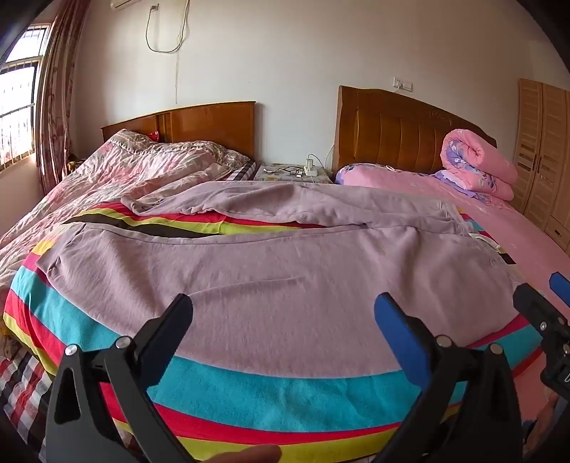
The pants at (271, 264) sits 12 inches from the camera.
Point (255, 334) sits 8 inches from the camera.
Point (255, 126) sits 59 inches from the camera.
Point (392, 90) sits 51 inches from the camera.
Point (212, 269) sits 11 inches from the camera.
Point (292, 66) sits 50 inches from the camera.
